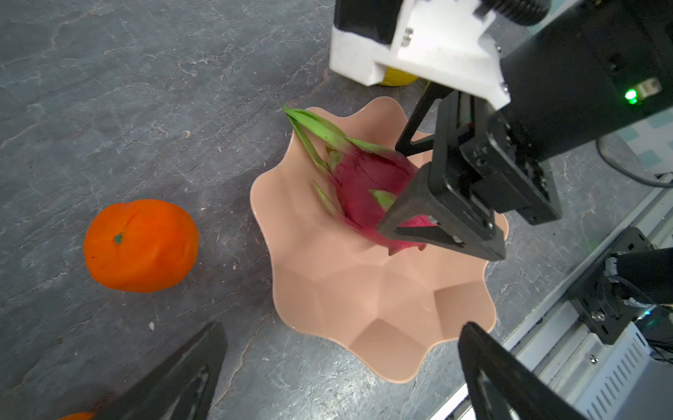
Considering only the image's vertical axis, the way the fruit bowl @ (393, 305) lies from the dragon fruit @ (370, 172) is down.
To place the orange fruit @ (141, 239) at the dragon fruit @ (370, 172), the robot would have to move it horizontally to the right in the image.
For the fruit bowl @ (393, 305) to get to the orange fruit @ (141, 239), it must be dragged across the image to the left.
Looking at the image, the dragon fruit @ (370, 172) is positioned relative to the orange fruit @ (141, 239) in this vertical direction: up.
